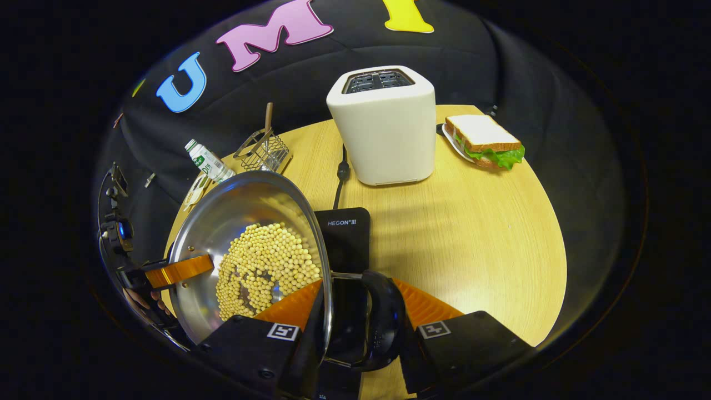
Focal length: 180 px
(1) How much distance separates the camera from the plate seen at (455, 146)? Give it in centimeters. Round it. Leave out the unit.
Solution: 26
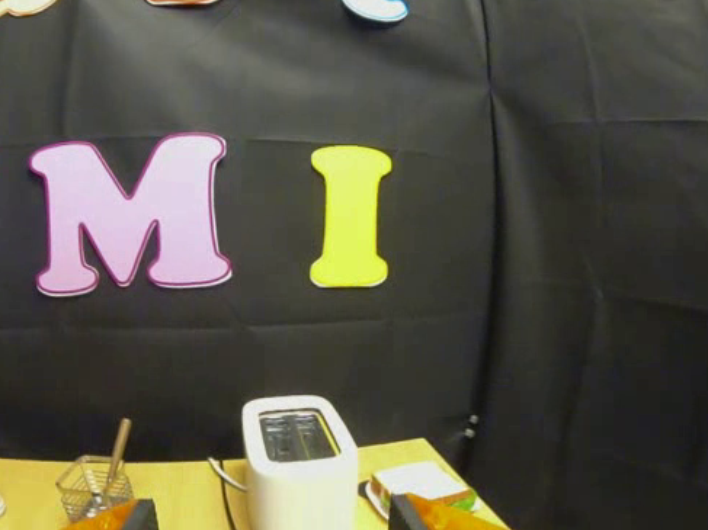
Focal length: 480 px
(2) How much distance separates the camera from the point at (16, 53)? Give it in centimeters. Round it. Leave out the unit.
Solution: 65
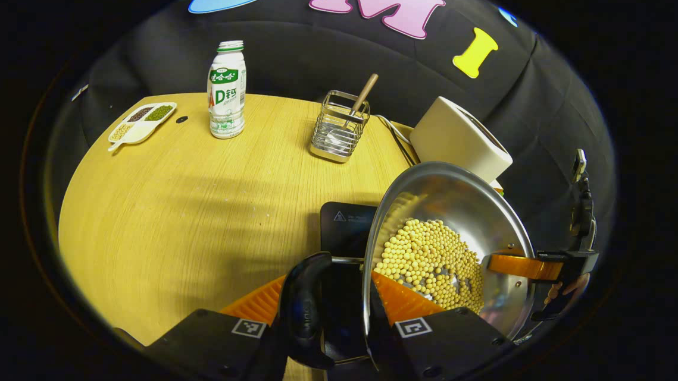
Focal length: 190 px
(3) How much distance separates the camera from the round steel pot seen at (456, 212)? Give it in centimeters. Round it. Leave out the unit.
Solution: 23
